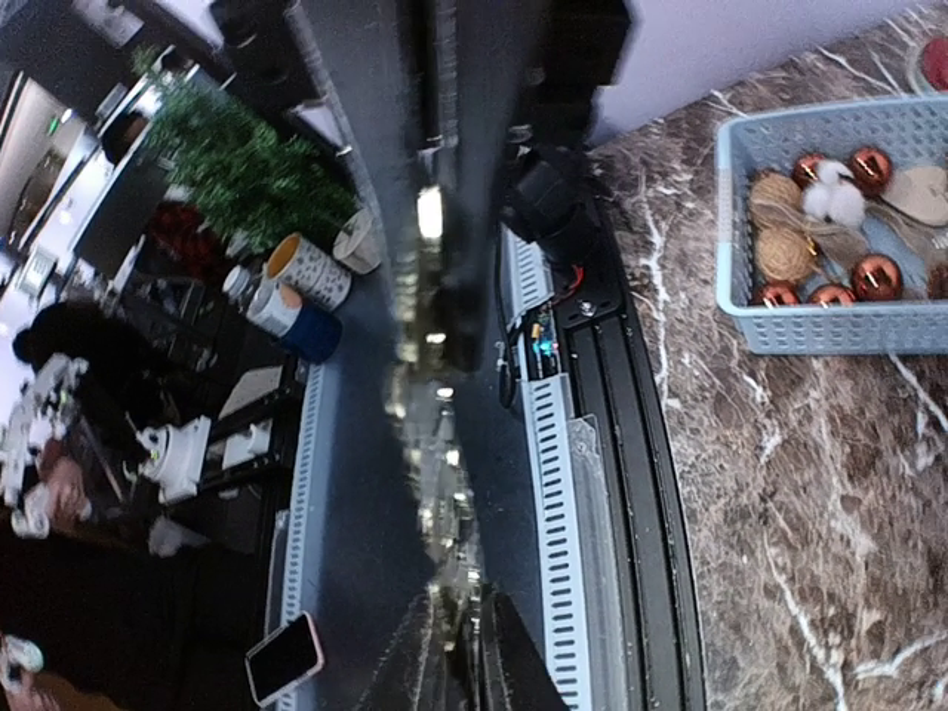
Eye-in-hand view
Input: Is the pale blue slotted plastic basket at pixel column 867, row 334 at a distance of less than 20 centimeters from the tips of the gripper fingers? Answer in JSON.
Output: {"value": false}
